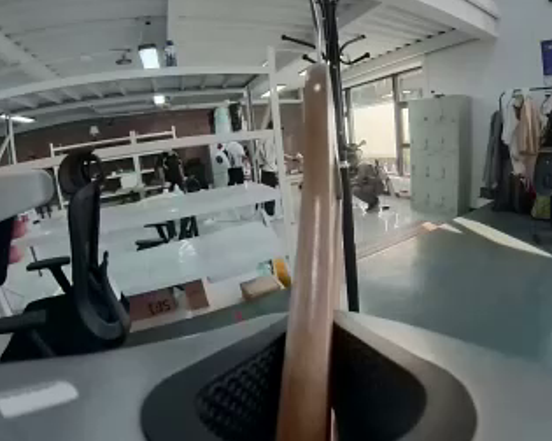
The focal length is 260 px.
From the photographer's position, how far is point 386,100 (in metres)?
4.457

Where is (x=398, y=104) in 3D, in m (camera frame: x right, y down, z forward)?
(2.232, -2.147, 4.228)

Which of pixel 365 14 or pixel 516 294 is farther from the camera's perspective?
pixel 365 14

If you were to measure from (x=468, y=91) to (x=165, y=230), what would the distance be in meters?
4.324

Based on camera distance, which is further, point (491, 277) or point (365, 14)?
point (365, 14)

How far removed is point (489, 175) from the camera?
274.6 centimetres

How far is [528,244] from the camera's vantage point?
1.729 meters

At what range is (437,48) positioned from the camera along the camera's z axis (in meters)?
2.973

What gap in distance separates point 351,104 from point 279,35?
277.0 centimetres

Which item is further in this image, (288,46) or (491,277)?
(288,46)

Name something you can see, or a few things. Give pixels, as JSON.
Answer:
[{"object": "hanger", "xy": [302, 322]}, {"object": "coat rack", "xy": [335, 121]}]

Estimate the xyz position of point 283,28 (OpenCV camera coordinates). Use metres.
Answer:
(0.010, -2.449, 2.893)

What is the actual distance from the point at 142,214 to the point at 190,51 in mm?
2928

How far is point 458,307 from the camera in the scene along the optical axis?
1368 mm

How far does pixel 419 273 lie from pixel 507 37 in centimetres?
330.4

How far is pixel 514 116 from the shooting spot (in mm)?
2161

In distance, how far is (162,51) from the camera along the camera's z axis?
301.4 centimetres

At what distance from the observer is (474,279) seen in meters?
1.565
